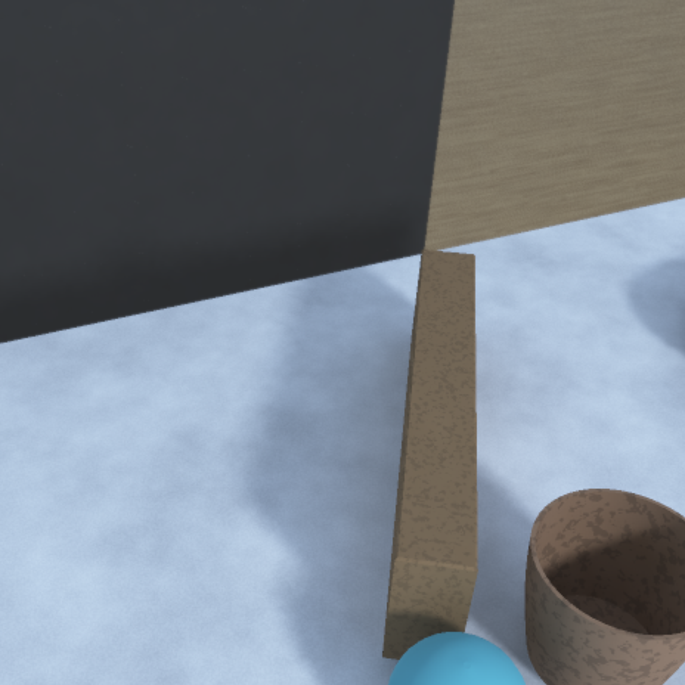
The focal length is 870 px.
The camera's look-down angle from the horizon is 36°.
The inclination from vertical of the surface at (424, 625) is 0°.
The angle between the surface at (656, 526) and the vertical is 5°.
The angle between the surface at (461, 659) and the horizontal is 8°.
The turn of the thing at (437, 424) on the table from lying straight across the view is 83°.
